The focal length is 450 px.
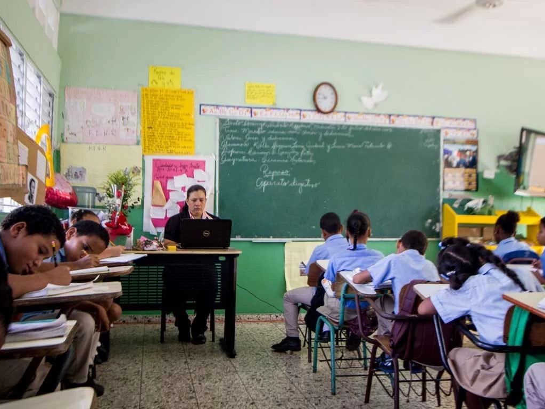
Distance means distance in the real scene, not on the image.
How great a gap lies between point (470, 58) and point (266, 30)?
2345 millimetres

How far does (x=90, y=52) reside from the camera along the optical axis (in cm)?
434

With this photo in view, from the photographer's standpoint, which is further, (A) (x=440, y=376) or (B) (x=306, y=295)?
(B) (x=306, y=295)

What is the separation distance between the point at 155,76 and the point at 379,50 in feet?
7.85

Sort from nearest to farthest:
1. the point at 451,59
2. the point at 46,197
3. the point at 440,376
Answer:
the point at 440,376
the point at 46,197
the point at 451,59

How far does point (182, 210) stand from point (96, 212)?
74 cm

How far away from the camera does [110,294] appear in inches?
59.4

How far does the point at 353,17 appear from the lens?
478 cm

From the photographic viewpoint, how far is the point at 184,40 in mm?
4513

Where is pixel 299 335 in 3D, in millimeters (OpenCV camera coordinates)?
(230, 1118, 3838)

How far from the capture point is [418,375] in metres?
2.96

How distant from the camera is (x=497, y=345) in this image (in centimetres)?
151

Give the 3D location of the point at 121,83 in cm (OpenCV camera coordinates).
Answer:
(-148, -118, 439)

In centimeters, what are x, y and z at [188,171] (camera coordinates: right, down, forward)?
(-83, -32, 443)

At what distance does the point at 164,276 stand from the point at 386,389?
68.8 inches

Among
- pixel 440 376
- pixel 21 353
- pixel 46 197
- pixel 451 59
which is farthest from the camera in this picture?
pixel 451 59

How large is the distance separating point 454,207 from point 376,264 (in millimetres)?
2933

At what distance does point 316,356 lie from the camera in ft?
9.79

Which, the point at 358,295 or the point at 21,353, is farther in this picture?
the point at 358,295

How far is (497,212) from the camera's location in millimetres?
4950

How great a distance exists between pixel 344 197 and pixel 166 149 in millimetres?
1885

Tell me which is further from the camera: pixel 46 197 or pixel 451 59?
pixel 451 59

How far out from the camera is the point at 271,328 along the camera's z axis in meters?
4.25
